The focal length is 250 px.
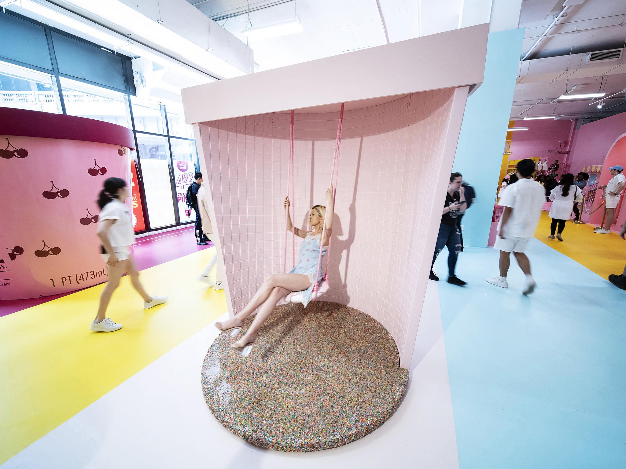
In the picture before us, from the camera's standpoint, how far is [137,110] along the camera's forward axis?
622 cm

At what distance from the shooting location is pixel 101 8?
11.4ft

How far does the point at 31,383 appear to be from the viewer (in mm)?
1870

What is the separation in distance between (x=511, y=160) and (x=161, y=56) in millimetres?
15252

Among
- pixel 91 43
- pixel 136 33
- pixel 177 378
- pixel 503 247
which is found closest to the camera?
pixel 177 378

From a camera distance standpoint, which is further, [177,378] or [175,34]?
[175,34]

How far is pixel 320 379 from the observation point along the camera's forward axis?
1759 millimetres

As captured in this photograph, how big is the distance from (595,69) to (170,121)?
11.4 meters

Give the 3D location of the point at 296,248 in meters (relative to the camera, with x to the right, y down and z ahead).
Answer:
(-0.18, 0.15, 2.82)

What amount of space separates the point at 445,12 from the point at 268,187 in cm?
540

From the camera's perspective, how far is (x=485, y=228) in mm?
4902

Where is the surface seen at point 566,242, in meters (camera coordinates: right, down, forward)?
(5.69, 0.17, 5.62)

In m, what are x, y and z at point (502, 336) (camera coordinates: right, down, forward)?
(1.77, 0.96, 2.34)

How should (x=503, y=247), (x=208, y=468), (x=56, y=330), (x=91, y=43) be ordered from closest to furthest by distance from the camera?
(x=208, y=468) → (x=56, y=330) → (x=503, y=247) → (x=91, y=43)

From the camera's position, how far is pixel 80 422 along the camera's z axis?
61.6 inches

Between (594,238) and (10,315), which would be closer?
(10,315)

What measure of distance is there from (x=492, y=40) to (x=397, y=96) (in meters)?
3.90

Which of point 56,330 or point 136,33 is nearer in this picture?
point 56,330

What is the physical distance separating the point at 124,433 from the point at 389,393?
1.64 meters

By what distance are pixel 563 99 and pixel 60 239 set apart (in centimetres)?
1325

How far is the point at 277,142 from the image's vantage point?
2.49m

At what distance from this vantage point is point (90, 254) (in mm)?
3422

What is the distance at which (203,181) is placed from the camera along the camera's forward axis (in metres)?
2.07
